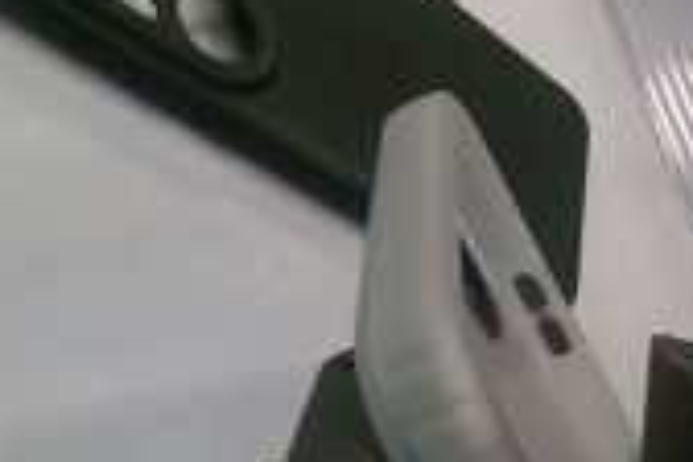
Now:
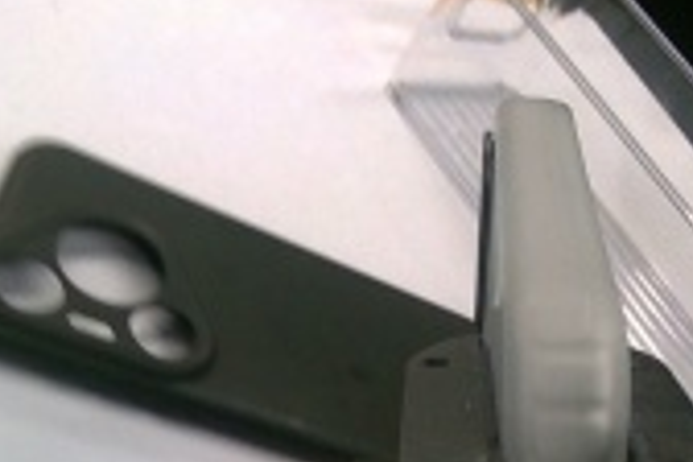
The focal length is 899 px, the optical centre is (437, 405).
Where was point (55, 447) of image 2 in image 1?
[69, 147]
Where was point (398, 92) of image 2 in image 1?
out of view
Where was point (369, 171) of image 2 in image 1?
out of view
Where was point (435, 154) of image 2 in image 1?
out of view
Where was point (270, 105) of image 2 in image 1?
out of view
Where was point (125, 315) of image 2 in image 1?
out of view
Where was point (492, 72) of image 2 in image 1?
out of view
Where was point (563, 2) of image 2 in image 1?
out of view
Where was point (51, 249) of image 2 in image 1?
out of view
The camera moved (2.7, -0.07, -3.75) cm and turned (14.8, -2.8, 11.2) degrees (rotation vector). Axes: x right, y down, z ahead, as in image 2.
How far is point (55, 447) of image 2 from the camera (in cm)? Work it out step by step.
Same point in image 1: (69, 147)
Lens distortion: small
With the camera's turn undone = (69, 147) rotated by (-14.8, 2.8, -11.2) degrees = (110, 455)
Shift in x = 110 - 55 = 55 px
Pixels from centre = 110 - 437 = -327 px
Depth = (focal length * move right - pixels from centre * move ahead) / shift = (899 * 2.7 - (-327) * (-3.75)) / 55 = (2427.3 - 1226.25) / 55 = 1201.05 / 55 = 21.8 cm
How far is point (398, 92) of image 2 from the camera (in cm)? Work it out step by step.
Same point in image 1: out of view, so can't triangulate
Depth ~ 39.5 cm
